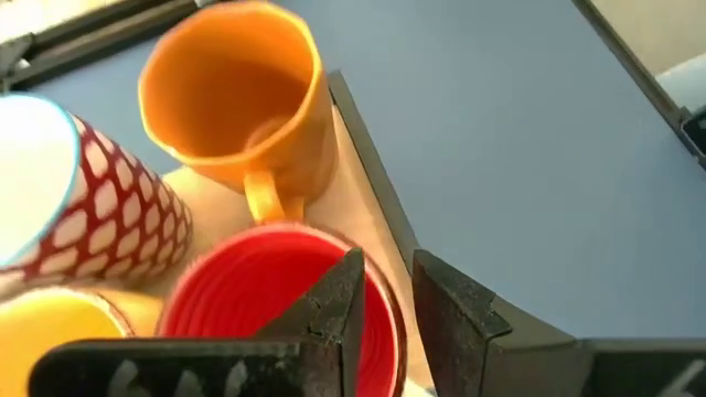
1. Could you work out how far sideways the hand needs to shift to line up with the red-lattice mug at column 96, row 221? No need to be exact. Say it as you would aloud.
left by thirteen centimetres
2. Could you work out how far sideways the hand needs to shift to line up with the yellow-orange mug at column 55, row 315? No need to be exact. Say it as you would aloud.
left by thirteen centimetres
3. Distance from the jaw tips to the red-lattice mug at column 96, row 221 along the approach axis? No need to be exact. Say it as you would aloud.
five centimetres
